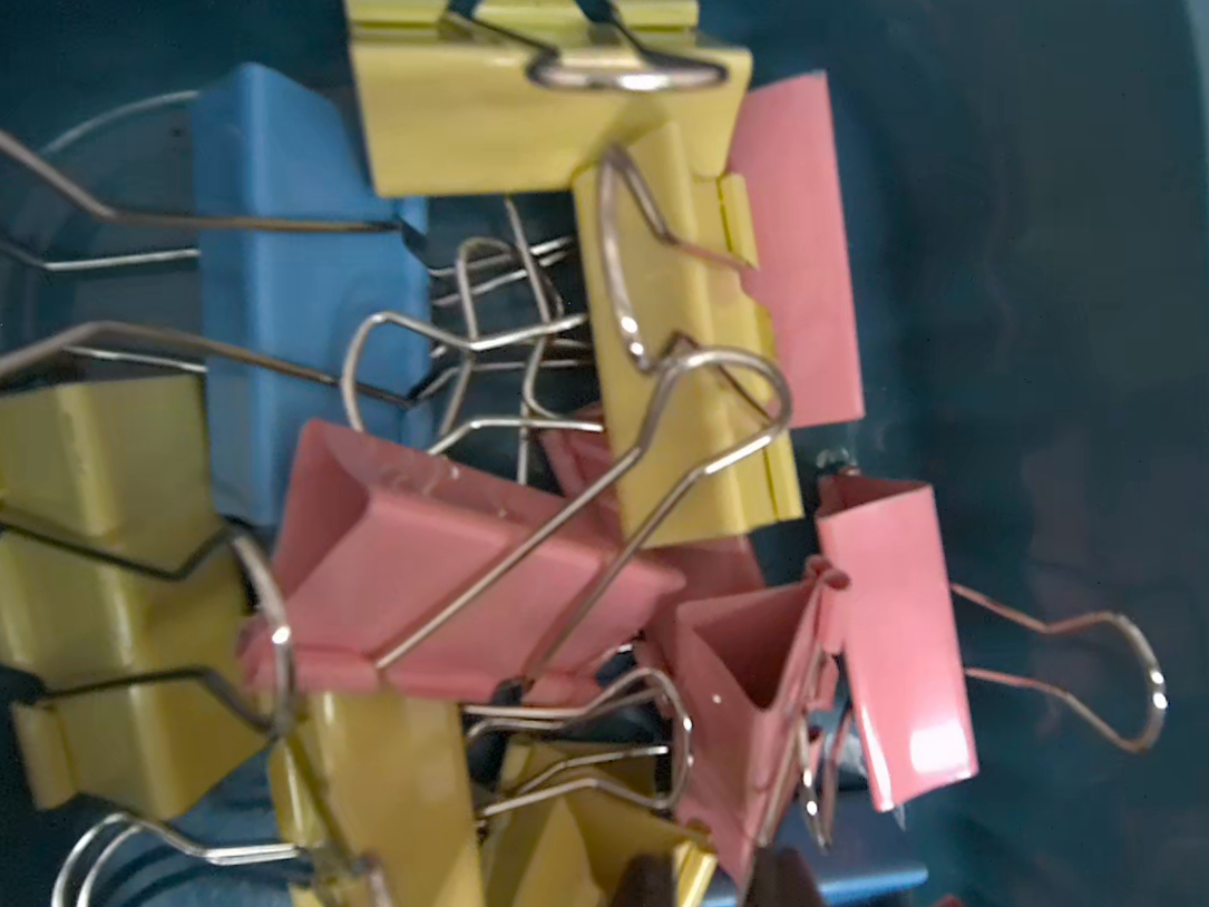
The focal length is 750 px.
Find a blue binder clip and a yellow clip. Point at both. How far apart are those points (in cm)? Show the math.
Blue binder clip: pixel (291, 290), depth ≈ 9.3 cm
Yellow clip: pixel (461, 127), depth ≈ 9.3 cm
Difference in the image plane ≈ 2.8 cm
Depth difference = 9.3 - 9.3 = 0.0 cm
Total distance = √(difference in the image plane² + depth difference²) = √(2.8² + 0.0²) = 2.8 cm
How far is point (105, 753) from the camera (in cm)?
9.5
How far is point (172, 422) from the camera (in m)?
0.098
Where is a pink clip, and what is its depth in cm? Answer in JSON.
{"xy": [781, 155], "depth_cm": 10.6}
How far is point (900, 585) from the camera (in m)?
0.117
